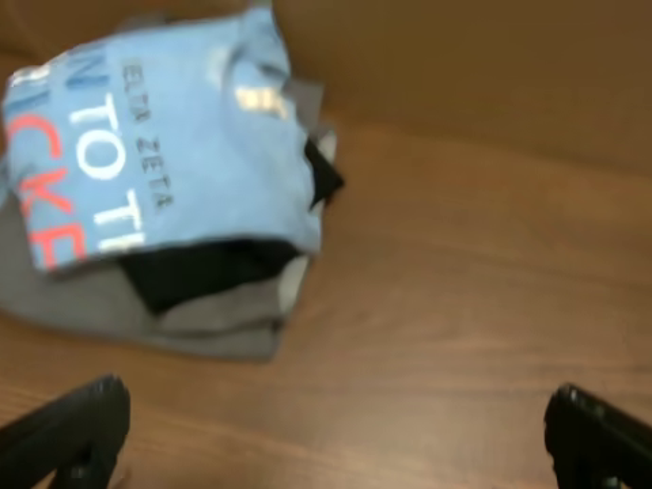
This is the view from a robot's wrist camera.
**How far is point (296, 367) from where the picture was taken, in centimetres? Number only.**
38.7

**I need the actual distance from point (198, 412) to the T-shirt near (163, 129), not the on-screen one. (in centimetres) Number only.**
22.8

**Taking the grey garment near (218, 326) as the closer one, how much farther is point (368, 264), in centimetres? Number only.**
9.2

**Depth check: is point (90, 37) in front of the T-shirt near (163, 129) from the camera's point of view?**
no

**What's the distance to point (98, 366) from the camera position, in centimetres? Number only.**
37.8

**depth from camera for point (14, 251)
(in centimetres) Number only.**
35.3

